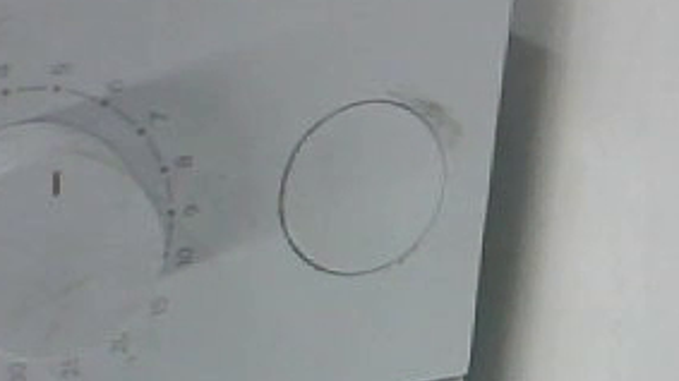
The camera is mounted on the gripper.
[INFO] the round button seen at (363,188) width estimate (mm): 34
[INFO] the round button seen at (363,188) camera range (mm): 228
